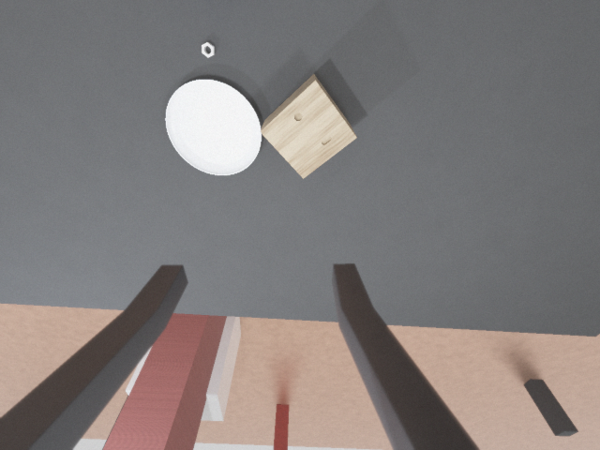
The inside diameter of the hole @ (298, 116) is 1 cm.
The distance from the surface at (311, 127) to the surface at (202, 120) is 19 cm.
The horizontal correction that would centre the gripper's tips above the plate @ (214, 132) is 15 cm.
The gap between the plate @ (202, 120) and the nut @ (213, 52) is 3 cm.
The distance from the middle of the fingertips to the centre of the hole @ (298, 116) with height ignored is 3 cm.
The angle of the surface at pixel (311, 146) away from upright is 90°.
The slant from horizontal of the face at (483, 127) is 0°.
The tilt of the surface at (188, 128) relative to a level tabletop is 0°.
